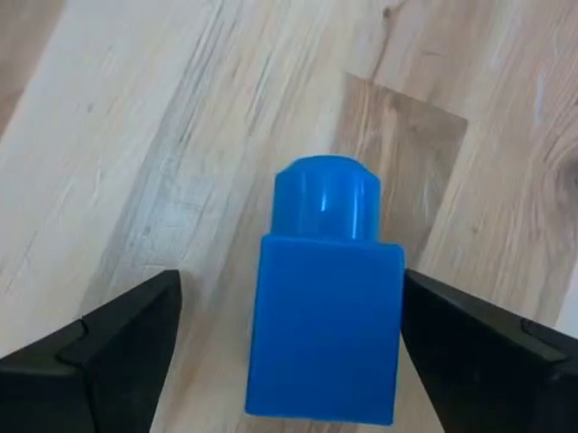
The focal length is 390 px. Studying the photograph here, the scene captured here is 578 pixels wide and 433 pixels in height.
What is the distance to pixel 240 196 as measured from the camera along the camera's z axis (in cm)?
11.6

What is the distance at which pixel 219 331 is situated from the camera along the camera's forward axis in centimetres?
11.1

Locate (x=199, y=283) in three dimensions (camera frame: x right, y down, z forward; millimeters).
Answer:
(-26, 20, 112)

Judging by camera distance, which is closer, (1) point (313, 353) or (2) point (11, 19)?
(1) point (313, 353)

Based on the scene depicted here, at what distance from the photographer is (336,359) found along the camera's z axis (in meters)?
0.08

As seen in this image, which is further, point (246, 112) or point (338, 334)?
point (246, 112)

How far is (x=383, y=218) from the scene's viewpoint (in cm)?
11.9

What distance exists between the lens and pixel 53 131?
11.3 centimetres

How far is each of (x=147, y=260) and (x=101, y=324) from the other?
43 millimetres

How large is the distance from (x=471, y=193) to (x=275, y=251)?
71mm

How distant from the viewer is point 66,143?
0.370ft

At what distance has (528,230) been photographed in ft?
0.40

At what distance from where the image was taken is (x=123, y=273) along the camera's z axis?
4.35 inches

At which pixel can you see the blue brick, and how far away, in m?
(325, 325), 0.083 m

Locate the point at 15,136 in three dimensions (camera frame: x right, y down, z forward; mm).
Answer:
(-83, -24, 112)

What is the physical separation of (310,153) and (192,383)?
7.6 centimetres

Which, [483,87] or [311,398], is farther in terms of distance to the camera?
[483,87]

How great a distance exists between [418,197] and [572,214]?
4.7 cm
